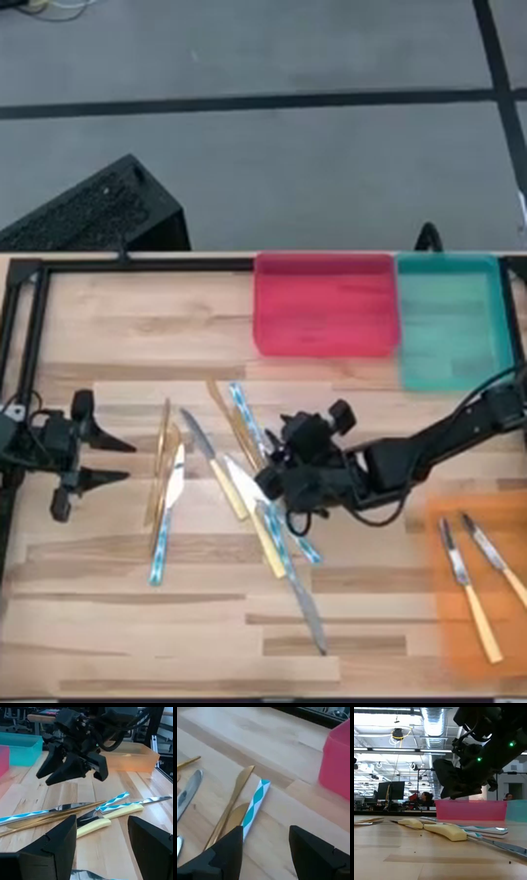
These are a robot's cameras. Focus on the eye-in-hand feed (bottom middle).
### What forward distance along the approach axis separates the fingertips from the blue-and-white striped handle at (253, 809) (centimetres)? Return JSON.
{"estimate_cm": 8.5}

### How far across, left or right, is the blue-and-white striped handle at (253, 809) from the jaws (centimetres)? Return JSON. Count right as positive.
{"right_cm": -0.7}

